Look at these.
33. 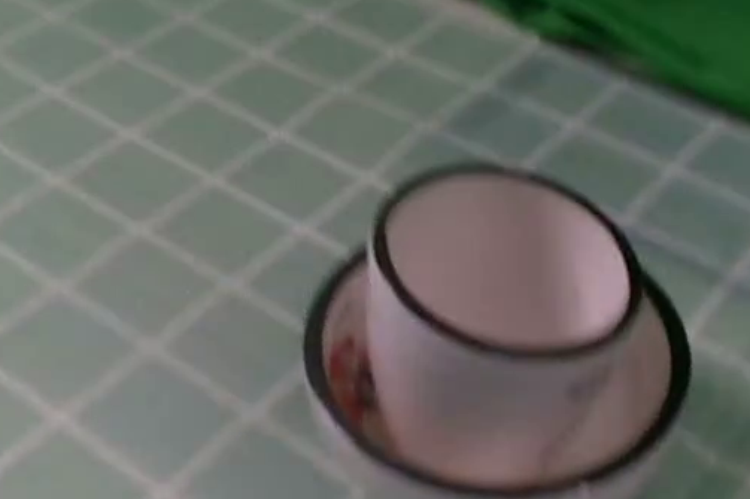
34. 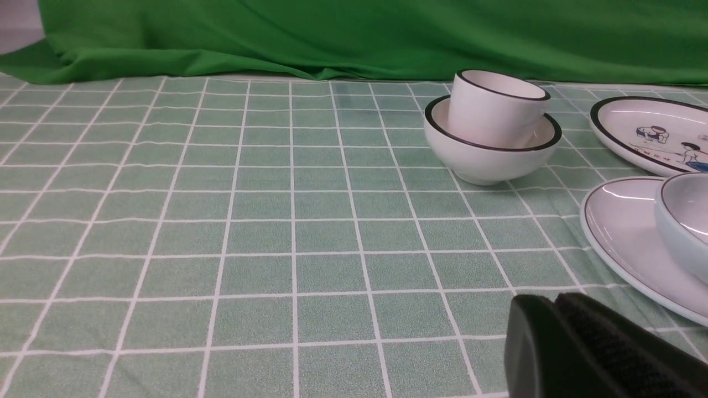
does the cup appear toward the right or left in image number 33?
right

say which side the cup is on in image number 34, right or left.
right

